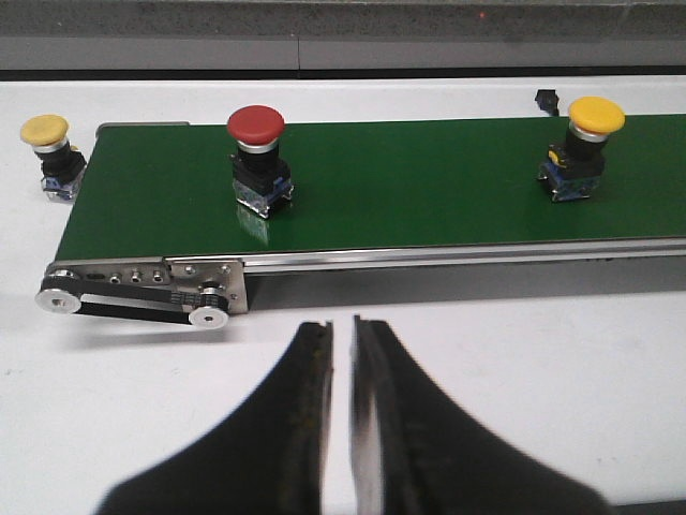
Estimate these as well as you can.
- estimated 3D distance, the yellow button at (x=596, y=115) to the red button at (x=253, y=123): 237 millimeters
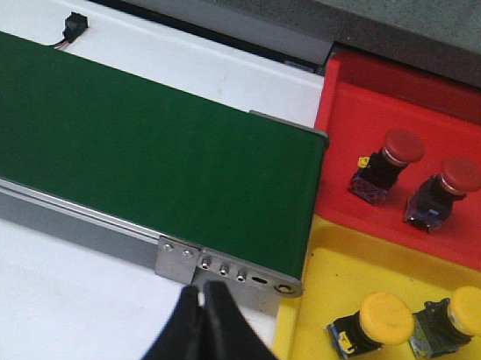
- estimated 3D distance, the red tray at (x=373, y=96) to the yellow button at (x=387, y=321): 330 millimeters
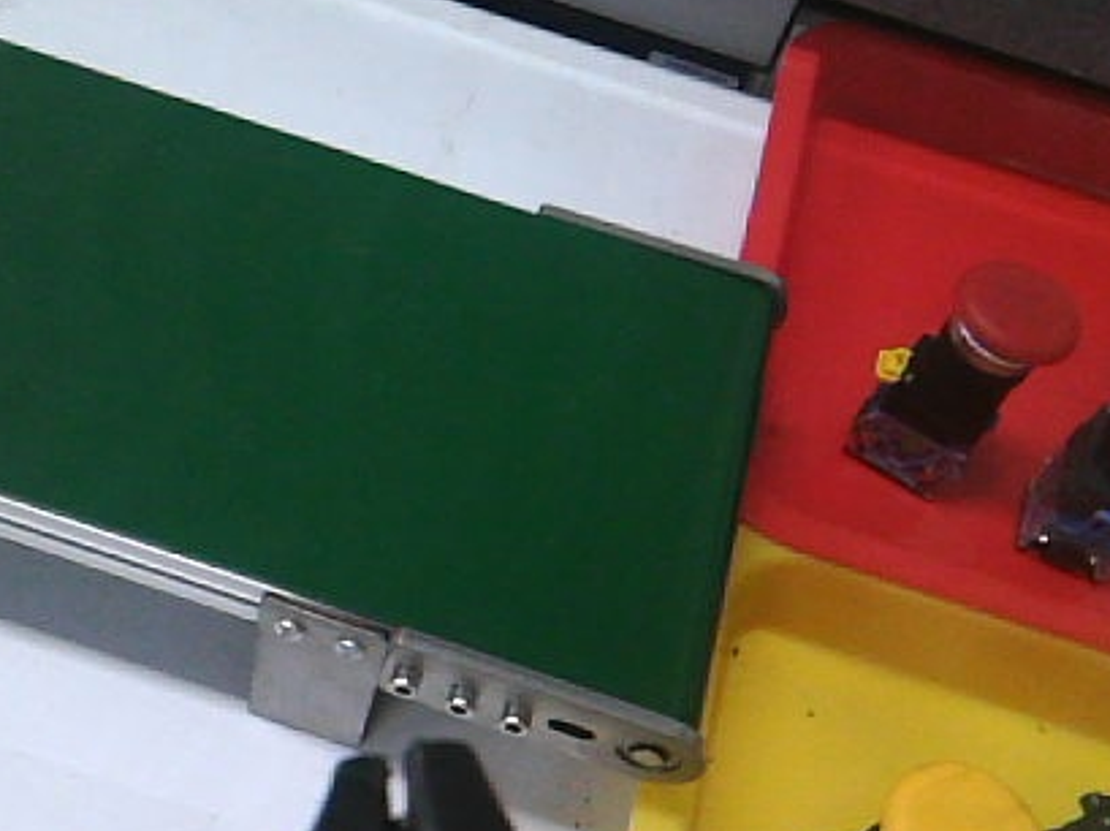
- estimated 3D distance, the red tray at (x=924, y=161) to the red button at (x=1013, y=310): 166 millimeters
